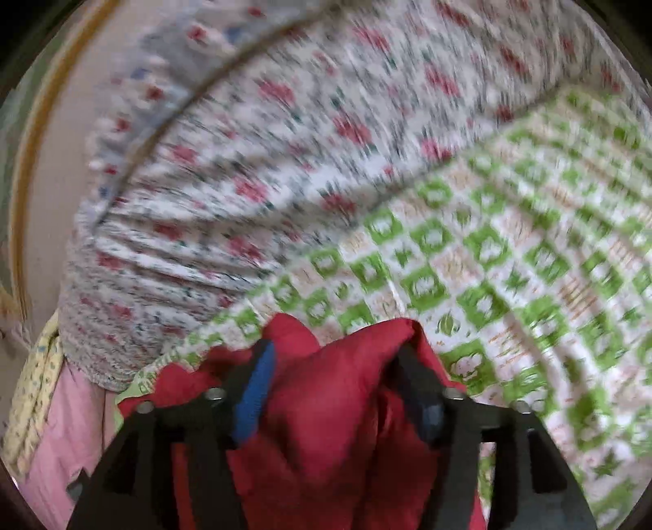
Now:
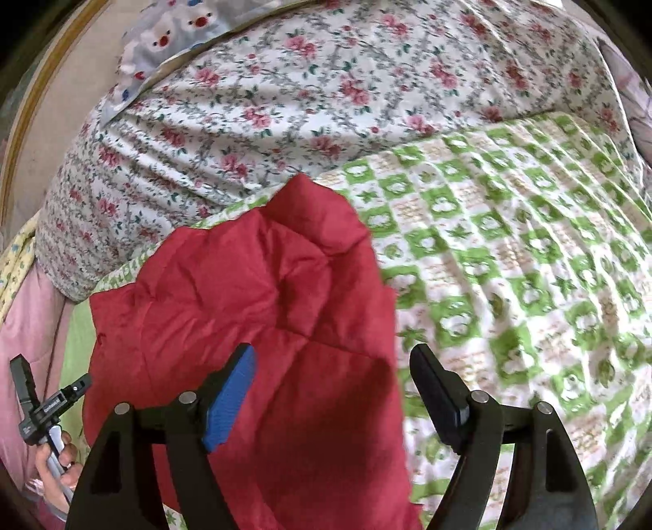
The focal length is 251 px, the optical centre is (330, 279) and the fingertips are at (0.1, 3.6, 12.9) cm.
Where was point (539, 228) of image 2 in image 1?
[596, 250]
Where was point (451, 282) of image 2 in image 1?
[520, 352]
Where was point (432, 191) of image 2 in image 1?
[474, 234]
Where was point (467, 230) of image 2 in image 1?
[524, 276]
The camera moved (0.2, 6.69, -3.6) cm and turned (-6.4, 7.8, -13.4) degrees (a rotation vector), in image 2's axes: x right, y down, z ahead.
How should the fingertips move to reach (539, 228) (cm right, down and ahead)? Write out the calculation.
In image 1: (596, 250)
Lens distortion: too large to triangulate
Depth by eye ≈ 19.6 cm
Right of the camera ≈ 22.4 cm
Down from the camera ≈ -5.5 cm
From the fingertips = (right, down, depth) - fingertips = (22.4, -5.5, 19.6) - (0.1, 3.6, 12.9) = (22.3, -9.1, 6.7) cm
Is that point where the fingertips would close? no
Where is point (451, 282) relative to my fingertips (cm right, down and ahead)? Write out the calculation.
In image 1: (520, 352)
Lens distortion: too large to triangulate
Depth by eye ≈ 20.9 cm
Right of the camera ≈ 11.0 cm
Down from the camera ≈ 0.3 cm
From the fingertips = (right, down, depth) - fingertips = (11.0, 0.3, 20.9) - (0.1, 3.6, 12.9) = (10.9, -3.3, 8.0) cm
Is that point where the fingertips would close? no
